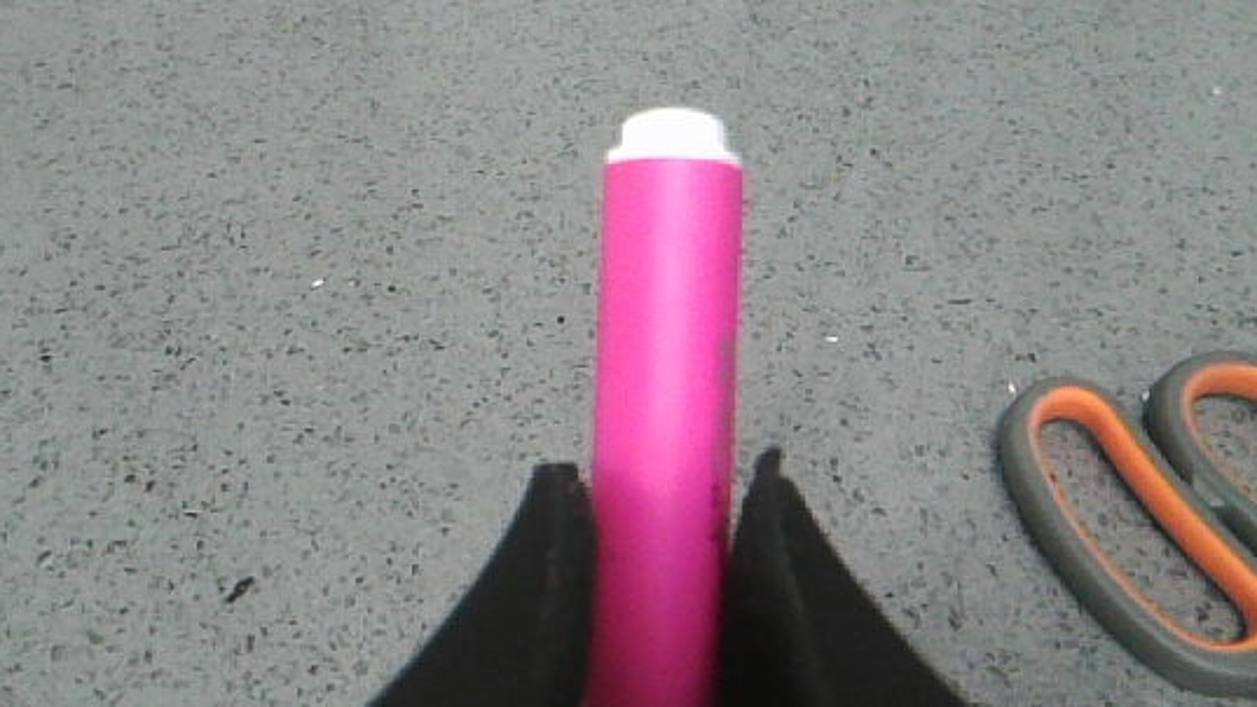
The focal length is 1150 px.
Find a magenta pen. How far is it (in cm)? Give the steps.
Pixel: (670, 239)
Endpoints: (594, 471), (732, 476)
Apparent span = √((732 - 594)² + (476 - 471)²) = 138 px
Real span ≈ 1.3 cm
Distance from the camera = focal length · real span / apparent span = 1150 · 1.3 / 138 = 10.8 cm
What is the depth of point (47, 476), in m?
0.26
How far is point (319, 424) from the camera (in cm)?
27.1
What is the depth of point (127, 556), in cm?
24.8
